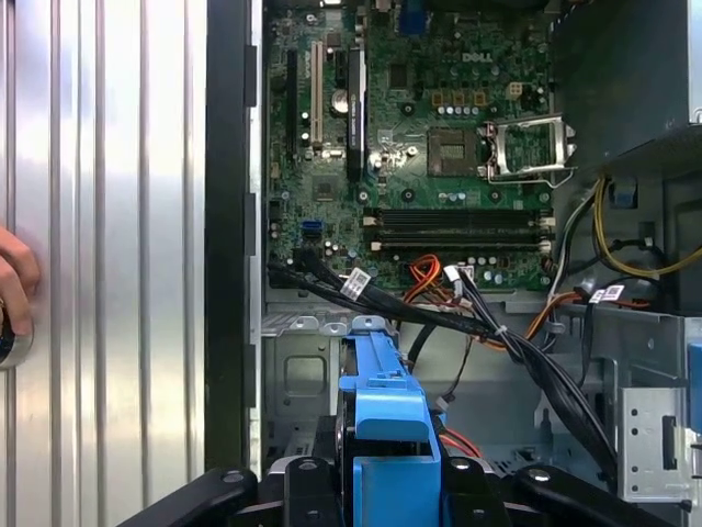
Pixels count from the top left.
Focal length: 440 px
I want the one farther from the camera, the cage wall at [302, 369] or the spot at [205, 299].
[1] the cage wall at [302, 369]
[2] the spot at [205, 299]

1

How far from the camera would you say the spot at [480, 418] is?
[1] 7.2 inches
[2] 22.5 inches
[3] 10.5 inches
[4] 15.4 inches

4

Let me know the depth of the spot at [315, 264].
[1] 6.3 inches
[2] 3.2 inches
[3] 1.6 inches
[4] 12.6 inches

4

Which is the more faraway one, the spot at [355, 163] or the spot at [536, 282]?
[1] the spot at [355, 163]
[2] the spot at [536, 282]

2

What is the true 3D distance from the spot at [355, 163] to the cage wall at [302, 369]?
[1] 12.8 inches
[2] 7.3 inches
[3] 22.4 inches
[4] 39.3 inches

2

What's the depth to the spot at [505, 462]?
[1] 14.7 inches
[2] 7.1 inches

1

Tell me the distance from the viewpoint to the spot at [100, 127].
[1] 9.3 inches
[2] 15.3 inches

2

